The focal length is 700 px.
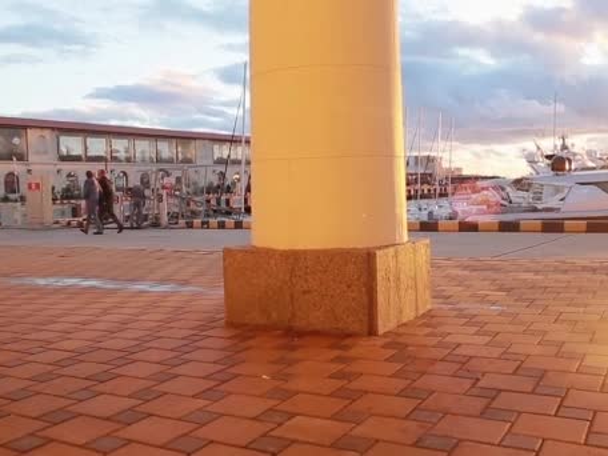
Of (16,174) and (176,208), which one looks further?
(16,174)

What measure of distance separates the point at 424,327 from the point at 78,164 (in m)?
44.0

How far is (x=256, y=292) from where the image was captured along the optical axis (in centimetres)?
445

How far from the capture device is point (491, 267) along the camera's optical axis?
745cm

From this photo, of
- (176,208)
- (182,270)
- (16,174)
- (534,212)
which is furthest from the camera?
(16,174)

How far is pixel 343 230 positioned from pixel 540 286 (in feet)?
8.43

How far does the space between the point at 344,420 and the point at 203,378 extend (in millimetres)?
921

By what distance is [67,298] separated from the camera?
6.00 metres

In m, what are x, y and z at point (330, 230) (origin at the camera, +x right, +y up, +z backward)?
(0.16, -0.01, -4.26)

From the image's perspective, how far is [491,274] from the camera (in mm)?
6896

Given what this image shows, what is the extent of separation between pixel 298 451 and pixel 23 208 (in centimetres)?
2799

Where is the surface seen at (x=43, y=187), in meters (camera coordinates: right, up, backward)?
(-7.95, 1.24, -21.31)

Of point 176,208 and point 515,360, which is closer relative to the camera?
point 515,360

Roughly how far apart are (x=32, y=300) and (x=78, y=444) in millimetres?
3652

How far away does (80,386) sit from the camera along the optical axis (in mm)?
3309

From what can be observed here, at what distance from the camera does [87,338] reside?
435 cm

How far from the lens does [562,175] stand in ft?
67.5

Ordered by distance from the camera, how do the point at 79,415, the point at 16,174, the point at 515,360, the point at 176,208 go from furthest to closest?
the point at 16,174 → the point at 176,208 → the point at 515,360 → the point at 79,415

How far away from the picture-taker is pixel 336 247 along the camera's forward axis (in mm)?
4264

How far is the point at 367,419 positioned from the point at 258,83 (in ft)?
7.88

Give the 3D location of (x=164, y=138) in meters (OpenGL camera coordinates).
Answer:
(-10.28, 6.64, -51.52)

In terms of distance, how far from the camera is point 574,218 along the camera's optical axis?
1916 centimetres

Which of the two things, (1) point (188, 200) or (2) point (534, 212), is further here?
(1) point (188, 200)
